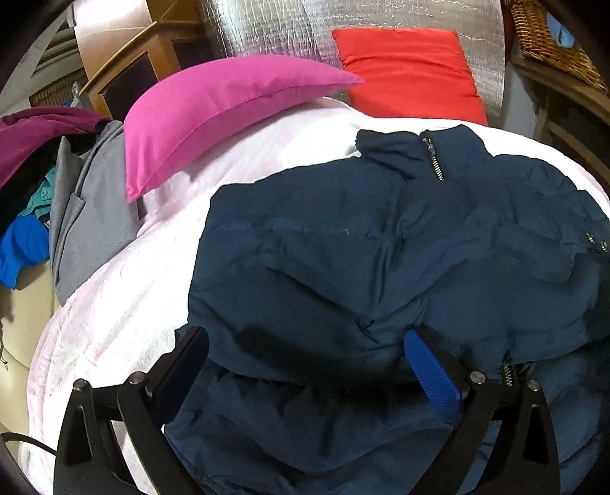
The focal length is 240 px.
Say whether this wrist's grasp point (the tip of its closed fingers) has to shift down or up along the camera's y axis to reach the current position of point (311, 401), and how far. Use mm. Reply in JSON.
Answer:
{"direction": "down", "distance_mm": 48}

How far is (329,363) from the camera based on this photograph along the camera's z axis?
117 millimetres

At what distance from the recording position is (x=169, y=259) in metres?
0.25

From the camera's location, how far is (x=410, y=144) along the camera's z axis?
216mm

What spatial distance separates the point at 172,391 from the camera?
69 millimetres

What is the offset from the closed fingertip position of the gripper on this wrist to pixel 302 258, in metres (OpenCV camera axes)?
(-0.001, -0.036, 0.014)

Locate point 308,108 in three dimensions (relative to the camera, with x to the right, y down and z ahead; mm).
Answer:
(6, -270, 349)

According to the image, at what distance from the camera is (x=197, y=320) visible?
147 mm

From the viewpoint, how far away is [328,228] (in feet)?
0.50

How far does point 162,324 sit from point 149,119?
0.27 m

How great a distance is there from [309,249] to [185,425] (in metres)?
0.15

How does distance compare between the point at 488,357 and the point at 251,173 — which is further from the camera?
the point at 251,173

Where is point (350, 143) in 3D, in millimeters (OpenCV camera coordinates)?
(74, -192, 342)

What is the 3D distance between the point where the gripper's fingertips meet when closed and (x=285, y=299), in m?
0.02

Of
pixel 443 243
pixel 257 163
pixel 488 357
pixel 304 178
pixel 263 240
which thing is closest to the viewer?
pixel 488 357

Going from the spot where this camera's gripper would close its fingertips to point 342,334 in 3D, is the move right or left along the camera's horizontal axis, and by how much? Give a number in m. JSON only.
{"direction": "right", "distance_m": 0.020}

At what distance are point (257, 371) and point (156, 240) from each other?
0.933ft

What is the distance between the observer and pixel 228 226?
181mm

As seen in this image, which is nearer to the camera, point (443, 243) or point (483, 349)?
point (483, 349)

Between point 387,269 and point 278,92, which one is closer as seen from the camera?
point 387,269

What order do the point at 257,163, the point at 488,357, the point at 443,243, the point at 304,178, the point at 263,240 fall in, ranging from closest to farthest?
the point at 488,357 → the point at 443,243 → the point at 263,240 → the point at 304,178 → the point at 257,163

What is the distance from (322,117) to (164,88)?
27.6cm

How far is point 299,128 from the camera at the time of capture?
0.34m

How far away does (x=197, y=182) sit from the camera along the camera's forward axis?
1.172 feet

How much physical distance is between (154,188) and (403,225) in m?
0.31

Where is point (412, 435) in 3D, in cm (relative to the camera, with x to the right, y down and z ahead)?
(6.0, 9.8, 9.3)

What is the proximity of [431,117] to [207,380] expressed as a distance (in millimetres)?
635
